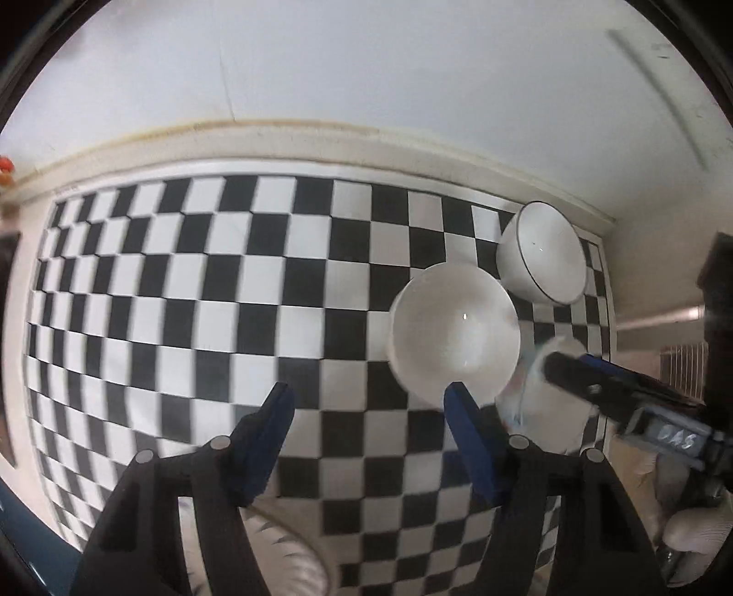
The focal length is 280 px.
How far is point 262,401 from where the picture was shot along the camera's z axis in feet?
0.721

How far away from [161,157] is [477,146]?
355mm

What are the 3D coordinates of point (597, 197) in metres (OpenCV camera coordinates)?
(0.318, -0.157, 0.269)

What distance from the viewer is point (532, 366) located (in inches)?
8.39

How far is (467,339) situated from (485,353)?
2.0 cm

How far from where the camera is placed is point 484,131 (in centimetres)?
21.8

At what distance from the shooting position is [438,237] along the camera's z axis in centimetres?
28.3

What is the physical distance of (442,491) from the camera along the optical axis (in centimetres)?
23.5

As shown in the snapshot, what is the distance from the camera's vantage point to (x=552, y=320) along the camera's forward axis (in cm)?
30.0

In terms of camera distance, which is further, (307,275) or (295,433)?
(307,275)

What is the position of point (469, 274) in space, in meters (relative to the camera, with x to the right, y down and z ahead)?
(0.087, -0.031, 0.231)

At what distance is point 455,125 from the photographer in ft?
0.712

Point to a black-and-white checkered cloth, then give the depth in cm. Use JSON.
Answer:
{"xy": [183, 298], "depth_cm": 22.0}

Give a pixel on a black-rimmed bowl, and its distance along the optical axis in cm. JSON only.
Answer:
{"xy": [541, 255], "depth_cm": 29.6}

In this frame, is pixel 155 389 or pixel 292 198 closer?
pixel 155 389

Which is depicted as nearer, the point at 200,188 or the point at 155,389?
the point at 155,389

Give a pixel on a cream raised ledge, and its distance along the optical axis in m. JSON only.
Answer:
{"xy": [321, 133], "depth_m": 0.236}

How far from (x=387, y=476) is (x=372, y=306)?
0.525 feet

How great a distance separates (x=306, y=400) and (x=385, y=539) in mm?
169

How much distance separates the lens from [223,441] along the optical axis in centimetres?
7.1
